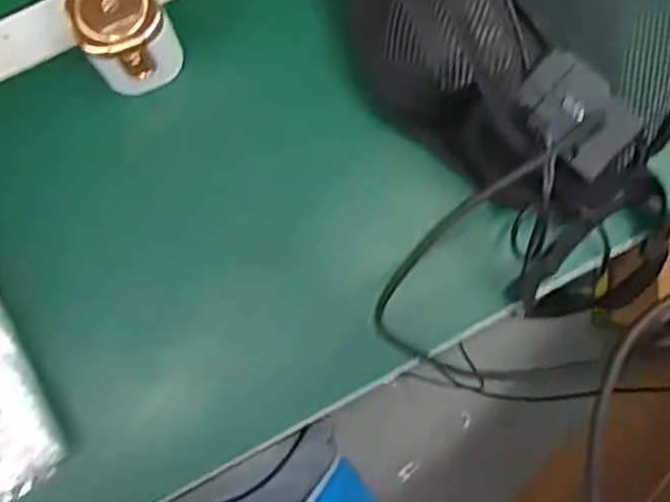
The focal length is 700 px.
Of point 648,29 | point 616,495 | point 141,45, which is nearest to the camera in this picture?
point 141,45

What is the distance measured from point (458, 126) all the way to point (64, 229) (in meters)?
0.262

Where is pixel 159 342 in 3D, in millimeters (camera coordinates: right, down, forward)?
(-121, 62, 482)

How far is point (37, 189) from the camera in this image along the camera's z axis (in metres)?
0.436

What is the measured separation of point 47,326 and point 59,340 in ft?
0.040

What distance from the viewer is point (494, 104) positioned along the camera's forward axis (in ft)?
1.280

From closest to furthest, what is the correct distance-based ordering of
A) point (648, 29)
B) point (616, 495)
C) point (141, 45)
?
1. point (141, 45)
2. point (648, 29)
3. point (616, 495)

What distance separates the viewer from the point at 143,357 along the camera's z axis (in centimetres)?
47.8

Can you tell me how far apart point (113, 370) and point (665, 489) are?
710 mm

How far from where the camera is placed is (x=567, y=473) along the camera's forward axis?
967mm

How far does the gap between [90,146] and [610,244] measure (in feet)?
1.132

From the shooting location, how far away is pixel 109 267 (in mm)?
455

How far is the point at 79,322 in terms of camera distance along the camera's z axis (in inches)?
17.61

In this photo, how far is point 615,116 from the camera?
0.387 m

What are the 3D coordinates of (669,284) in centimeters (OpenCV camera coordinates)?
(59.0, 5.6, 127.1)

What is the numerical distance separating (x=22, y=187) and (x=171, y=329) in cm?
13.7

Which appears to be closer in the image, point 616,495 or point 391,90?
point 391,90

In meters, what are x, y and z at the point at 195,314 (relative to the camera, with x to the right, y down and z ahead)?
(-0.098, 0.044, 0.491)

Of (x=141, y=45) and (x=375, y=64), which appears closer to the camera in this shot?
(x=141, y=45)

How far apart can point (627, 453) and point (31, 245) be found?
773mm

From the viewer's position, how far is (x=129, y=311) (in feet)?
1.525

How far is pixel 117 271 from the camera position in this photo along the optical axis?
0.458 m
